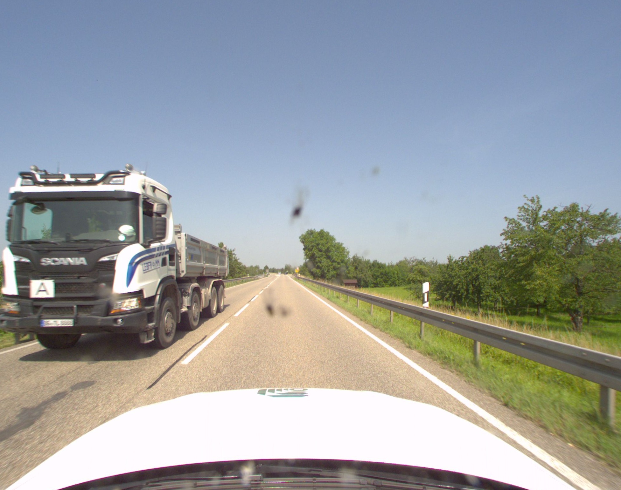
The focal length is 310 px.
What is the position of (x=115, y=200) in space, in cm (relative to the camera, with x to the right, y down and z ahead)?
(-395, -87, 590)

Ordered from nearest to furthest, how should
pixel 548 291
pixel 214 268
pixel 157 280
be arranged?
pixel 157 280
pixel 214 268
pixel 548 291

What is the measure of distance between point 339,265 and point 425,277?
100 ft

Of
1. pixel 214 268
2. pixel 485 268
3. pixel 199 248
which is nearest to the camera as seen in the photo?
pixel 199 248

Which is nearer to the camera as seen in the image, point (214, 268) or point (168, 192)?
point (168, 192)

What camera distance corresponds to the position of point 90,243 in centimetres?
697

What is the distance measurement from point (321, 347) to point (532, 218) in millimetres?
25898

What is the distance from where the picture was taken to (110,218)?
750 centimetres

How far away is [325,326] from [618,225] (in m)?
24.8

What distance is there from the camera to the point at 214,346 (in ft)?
19.7

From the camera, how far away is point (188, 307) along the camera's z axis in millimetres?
7517

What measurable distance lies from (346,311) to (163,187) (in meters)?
7.90

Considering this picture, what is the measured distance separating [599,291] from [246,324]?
30648 mm

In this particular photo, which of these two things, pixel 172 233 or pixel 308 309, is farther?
pixel 308 309

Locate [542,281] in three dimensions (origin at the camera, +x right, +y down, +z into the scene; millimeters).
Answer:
(15726, 2569, 22945)

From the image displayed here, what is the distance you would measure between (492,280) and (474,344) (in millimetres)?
31569

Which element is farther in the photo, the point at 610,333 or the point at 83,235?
the point at 610,333

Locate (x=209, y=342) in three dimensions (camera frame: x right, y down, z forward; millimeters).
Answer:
(-2226, 2099, 6378)

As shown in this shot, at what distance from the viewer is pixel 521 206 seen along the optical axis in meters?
26.2

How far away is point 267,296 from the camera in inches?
761

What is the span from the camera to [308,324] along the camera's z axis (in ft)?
28.9

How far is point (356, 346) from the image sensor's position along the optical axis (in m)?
6.29

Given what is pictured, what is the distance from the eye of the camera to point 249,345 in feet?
20.3
